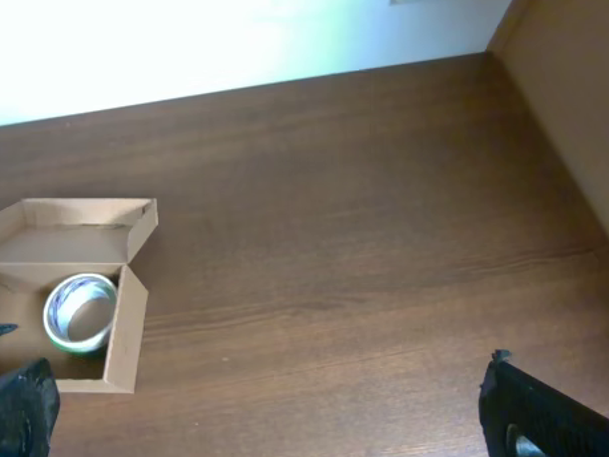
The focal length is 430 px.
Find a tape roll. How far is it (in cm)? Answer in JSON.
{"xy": [80, 306], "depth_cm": 57.1}
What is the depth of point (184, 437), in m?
0.51
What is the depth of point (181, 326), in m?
0.57
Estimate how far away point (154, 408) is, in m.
0.52
